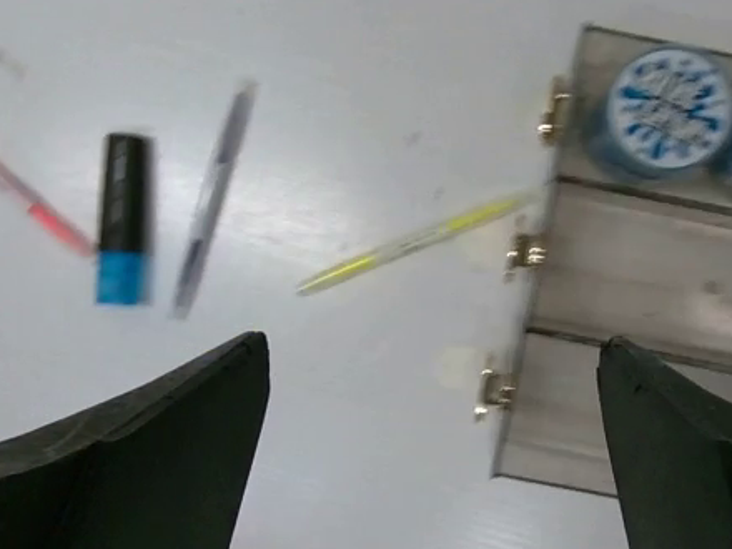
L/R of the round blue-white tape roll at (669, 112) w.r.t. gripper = right
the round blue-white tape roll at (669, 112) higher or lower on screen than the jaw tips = higher
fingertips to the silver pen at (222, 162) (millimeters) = 297
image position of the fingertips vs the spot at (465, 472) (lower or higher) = higher
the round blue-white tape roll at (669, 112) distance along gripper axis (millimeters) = 180
